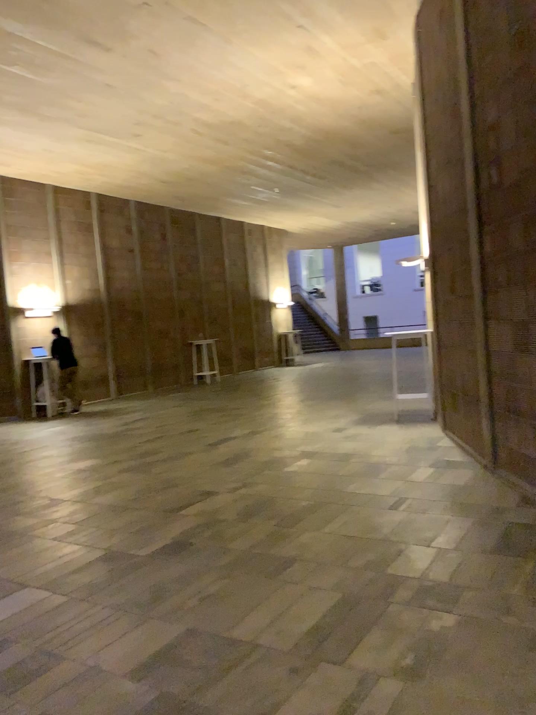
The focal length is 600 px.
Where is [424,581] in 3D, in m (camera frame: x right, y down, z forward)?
(0.84, 1.23, 3.15)

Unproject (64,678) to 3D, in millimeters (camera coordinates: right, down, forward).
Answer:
(-862, 1400, 2533)

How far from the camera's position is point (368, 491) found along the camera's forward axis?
482cm

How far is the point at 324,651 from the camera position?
2.58 meters

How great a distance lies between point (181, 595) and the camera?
3244 mm

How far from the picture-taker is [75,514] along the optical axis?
4.81 m

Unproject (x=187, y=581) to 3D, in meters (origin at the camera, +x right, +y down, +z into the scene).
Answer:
(-0.46, 1.33, 3.42)

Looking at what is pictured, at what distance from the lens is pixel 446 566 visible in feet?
10.8

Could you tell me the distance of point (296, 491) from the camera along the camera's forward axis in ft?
16.3

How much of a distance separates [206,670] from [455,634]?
3.59ft

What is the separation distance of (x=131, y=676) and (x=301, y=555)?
137cm

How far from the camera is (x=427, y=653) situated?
2494mm

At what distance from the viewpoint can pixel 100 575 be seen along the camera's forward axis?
3.58 metres

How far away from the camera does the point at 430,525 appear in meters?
3.97
